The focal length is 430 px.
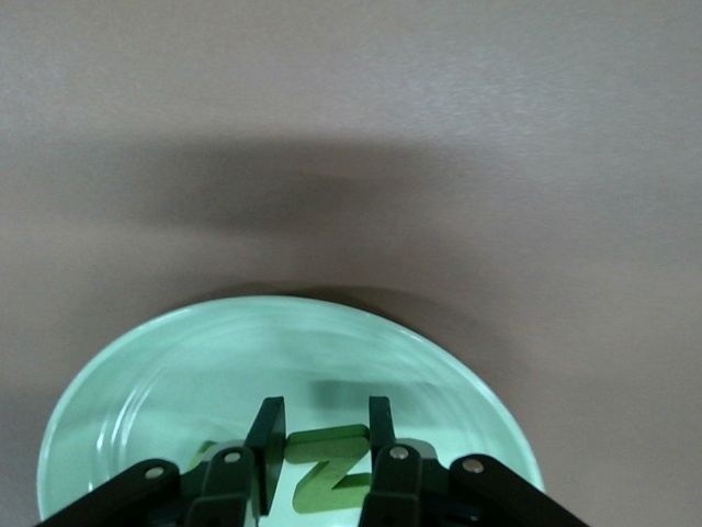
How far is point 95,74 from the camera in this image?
0.148m

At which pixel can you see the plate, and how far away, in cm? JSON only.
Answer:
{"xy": [219, 362], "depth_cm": 17.0}

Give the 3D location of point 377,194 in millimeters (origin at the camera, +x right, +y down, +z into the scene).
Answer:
(9, -25, 153)

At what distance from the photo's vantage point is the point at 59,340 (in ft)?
0.577

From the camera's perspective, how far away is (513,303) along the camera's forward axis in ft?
0.527

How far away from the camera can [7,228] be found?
0.164 metres

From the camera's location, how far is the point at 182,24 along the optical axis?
0.142 m

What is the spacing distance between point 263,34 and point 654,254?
0.518 ft

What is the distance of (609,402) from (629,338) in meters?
0.028

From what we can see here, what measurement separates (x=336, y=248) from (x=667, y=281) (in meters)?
0.123

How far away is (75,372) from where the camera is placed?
0.590ft

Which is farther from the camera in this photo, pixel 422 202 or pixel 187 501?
pixel 422 202

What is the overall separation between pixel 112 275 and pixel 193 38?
94 mm

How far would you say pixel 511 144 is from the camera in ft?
0.479

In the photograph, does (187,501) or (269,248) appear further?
(269,248)

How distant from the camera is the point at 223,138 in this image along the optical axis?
0.496ft

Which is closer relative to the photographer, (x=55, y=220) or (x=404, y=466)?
(x=404, y=466)

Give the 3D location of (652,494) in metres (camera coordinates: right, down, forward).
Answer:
(0.126, 0.097, 0.178)
